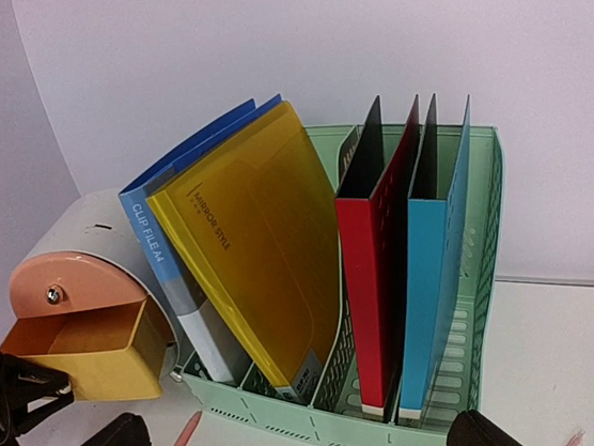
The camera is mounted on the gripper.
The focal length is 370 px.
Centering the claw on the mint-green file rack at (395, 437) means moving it 91 millimetres right and 208 millimetres down.
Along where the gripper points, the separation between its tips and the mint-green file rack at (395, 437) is 138 millimetres.
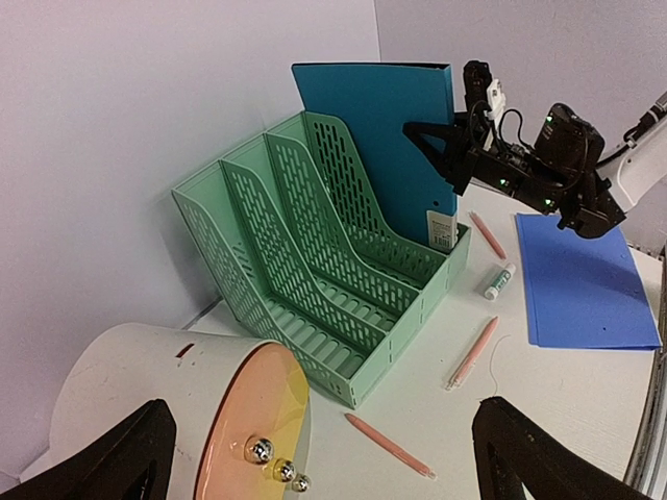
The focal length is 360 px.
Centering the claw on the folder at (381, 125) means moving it 76 millimetres right and 37 millimetres up.
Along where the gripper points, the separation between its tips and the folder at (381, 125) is 412 millimetres.
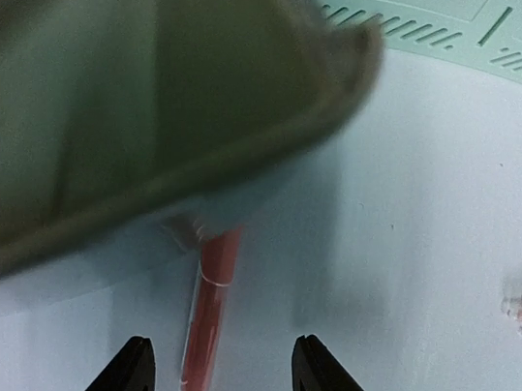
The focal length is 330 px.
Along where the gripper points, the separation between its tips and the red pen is 12 millimetres.
